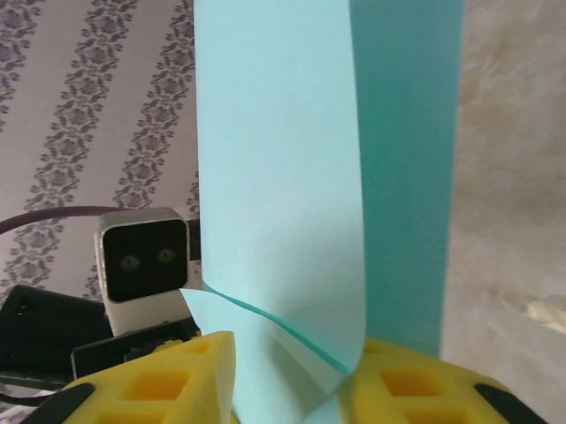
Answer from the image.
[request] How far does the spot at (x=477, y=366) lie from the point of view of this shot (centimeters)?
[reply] ~32.5 centimeters
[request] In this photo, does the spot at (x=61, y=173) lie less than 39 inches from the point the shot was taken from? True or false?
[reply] true
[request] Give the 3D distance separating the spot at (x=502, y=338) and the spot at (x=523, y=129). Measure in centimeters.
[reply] ~21.0 centimeters
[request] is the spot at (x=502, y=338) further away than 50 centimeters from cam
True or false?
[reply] false
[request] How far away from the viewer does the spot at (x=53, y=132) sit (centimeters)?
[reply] ~63.8 centimeters
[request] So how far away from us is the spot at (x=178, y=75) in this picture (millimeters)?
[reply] ~706 millimeters
